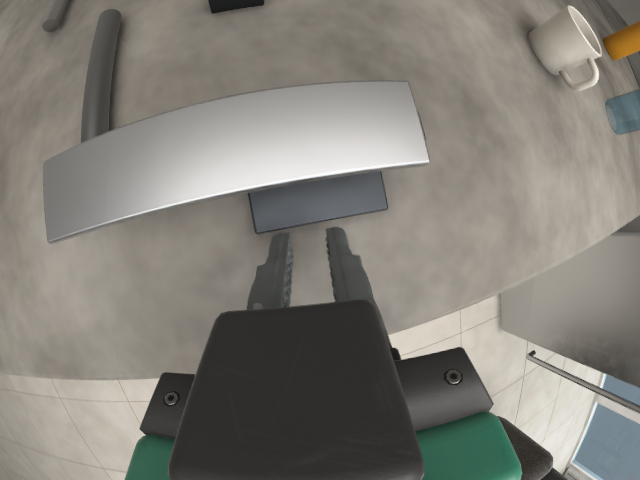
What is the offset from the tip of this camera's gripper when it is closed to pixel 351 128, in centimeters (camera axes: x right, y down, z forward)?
(2.2, -5.5, -4.4)

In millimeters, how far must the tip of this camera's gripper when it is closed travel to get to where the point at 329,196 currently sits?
43

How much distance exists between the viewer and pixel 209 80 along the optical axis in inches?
7.18

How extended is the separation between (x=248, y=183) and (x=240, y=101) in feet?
0.136

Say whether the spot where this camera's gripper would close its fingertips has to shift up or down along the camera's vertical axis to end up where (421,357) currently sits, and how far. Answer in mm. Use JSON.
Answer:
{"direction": "down", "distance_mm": 27}

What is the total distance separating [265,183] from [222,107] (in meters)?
0.044

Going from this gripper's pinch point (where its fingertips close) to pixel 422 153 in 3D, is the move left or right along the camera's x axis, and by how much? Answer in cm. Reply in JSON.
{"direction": "right", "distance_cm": 6.0}

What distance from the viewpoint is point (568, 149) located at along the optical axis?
0.819 ft

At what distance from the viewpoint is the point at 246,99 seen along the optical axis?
11.6cm

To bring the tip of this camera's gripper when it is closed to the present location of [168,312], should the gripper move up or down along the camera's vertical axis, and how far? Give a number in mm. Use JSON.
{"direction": "down", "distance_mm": 55}

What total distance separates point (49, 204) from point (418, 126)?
0.210 metres

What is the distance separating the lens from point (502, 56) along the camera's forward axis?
22.8cm

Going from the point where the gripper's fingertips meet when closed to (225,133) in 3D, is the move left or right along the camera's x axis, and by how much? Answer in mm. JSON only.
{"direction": "left", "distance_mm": 37}

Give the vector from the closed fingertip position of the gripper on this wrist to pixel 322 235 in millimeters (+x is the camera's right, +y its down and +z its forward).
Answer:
(8, -5, 33)

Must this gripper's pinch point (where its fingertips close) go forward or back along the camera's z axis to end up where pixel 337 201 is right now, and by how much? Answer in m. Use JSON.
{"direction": "forward", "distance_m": 0.025}

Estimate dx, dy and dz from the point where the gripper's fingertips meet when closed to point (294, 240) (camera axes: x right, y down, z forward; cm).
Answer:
(-1.2, -0.1, 2.9)

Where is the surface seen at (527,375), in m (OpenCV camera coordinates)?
(1.491, 0.974, 1.401)

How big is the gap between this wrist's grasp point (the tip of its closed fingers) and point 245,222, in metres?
0.054

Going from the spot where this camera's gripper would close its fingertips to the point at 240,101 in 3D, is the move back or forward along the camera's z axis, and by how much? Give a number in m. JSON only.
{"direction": "back", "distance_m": 0.053}

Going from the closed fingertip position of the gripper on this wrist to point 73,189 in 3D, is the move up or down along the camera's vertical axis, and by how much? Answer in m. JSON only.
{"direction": "up", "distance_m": 0.028}
